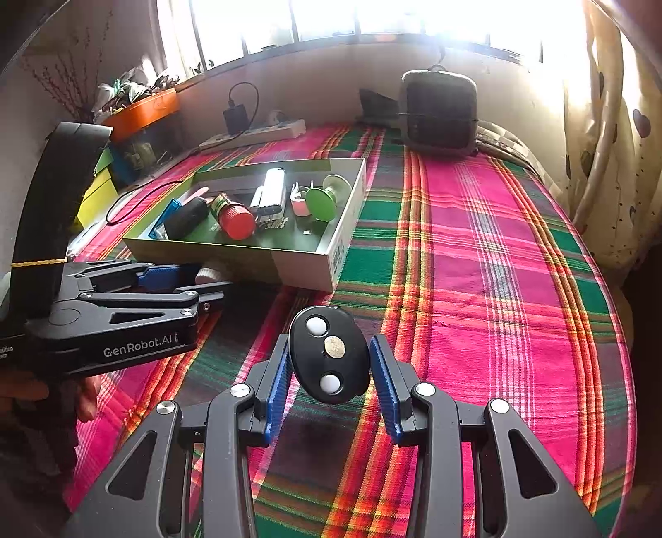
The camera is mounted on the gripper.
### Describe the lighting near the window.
The window is overexposed by bright daylight coming in.

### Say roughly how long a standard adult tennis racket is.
A standard adult tennis racket is about 27 inches (68.5 cm) long.

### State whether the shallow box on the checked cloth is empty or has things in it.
It has things in it.

### The surface at 485,212 farther than the plaid cloth at 476,257 by?
Approximately 4.1 cm.

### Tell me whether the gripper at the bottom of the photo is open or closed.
It is partly open, with its jaws on either side of a black oval object.

